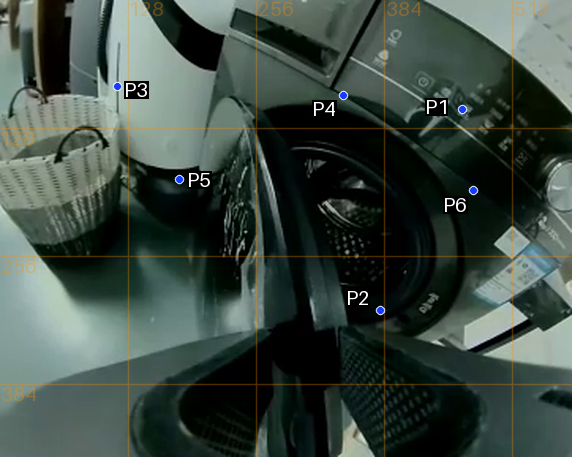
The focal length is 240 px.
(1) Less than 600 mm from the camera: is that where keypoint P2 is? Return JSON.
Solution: {"estimate": true}
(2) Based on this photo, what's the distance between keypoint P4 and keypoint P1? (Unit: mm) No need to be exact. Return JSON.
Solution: {"estimate_mm": 133}
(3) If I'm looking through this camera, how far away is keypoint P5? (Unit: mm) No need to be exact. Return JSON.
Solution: {"estimate_mm": 742}
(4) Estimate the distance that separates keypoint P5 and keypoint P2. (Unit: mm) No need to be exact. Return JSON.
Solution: {"estimate_mm": 692}
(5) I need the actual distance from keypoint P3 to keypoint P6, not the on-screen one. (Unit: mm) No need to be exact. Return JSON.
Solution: {"estimate_mm": 850}
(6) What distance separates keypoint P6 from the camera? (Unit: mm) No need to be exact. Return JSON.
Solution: {"estimate_mm": 223}
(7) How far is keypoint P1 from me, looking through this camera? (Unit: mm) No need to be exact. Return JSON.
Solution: {"estimate_mm": 190}
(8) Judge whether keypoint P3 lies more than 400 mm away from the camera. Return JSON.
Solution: {"estimate": true}
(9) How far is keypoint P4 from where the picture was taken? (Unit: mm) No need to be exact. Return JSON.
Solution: {"estimate_mm": 250}
